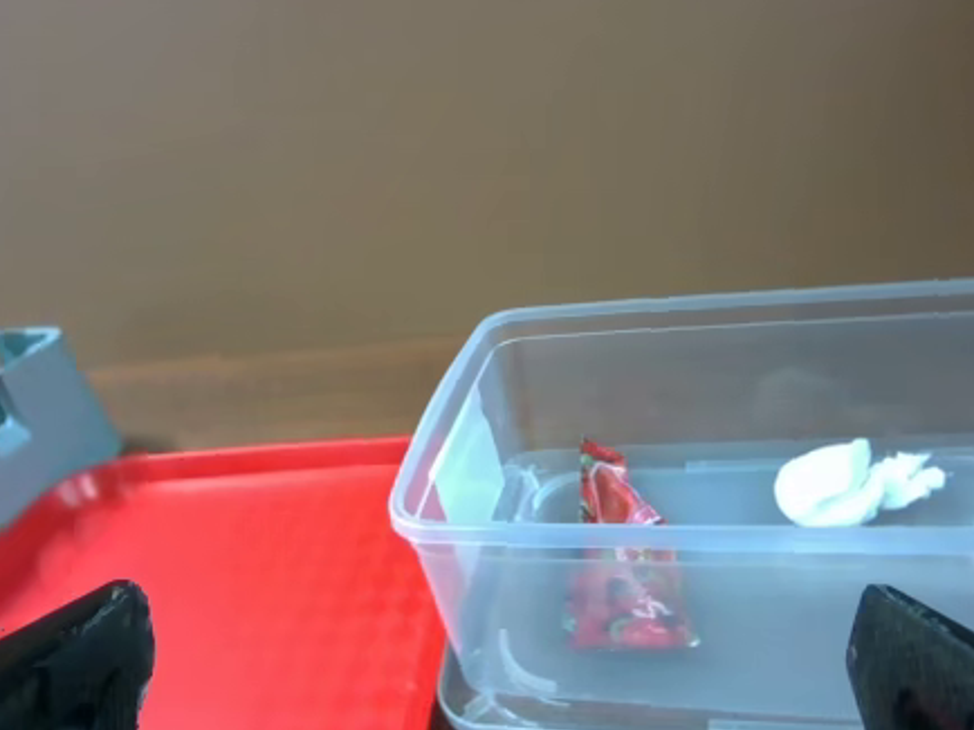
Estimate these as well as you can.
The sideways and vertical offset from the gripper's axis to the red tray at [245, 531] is 154 millimetres left and 206 millimetres down.
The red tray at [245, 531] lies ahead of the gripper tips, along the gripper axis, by 276 millimetres.
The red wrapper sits 164 millimetres from the gripper's fingertips.
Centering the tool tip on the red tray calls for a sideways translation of 154 millimetres left.
